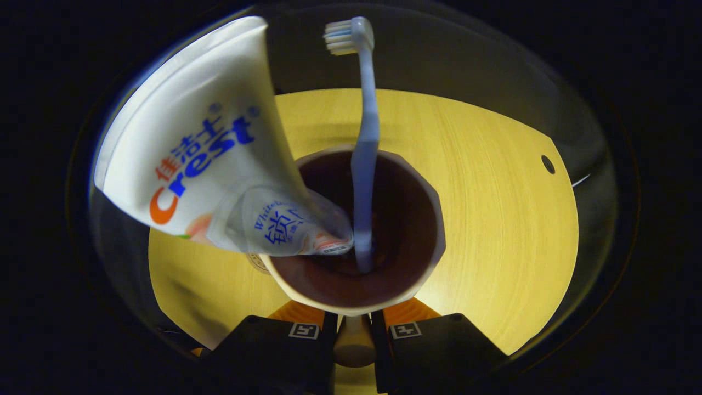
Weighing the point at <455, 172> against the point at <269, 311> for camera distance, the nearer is the point at <269, 311>.
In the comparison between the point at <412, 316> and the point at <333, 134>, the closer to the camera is the point at <412, 316>.
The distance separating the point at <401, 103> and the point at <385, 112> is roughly 49 mm.
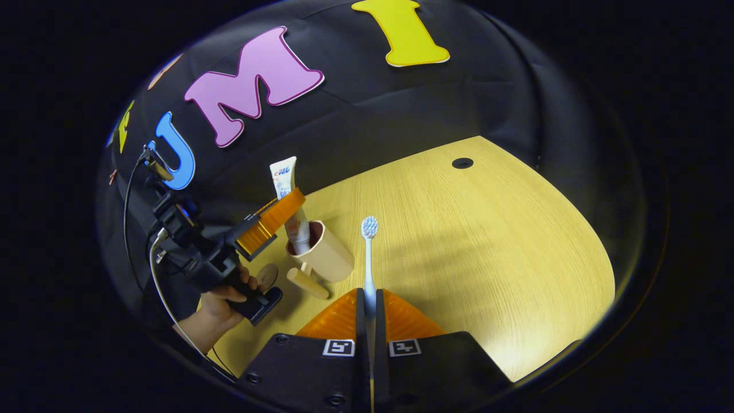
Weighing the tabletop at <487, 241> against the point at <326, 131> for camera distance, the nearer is the tabletop at <487, 241>.
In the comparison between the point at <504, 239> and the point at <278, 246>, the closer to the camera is the point at <504, 239>.
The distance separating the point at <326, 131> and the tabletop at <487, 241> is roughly 441 mm.
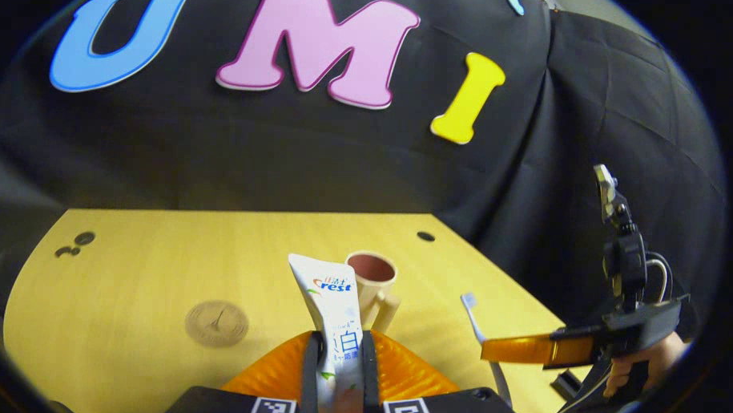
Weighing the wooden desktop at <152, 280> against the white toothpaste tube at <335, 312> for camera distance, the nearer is the white toothpaste tube.
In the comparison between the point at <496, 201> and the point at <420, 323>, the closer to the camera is the point at <420, 323>.
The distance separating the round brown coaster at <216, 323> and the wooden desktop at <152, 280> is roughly 142 mm.
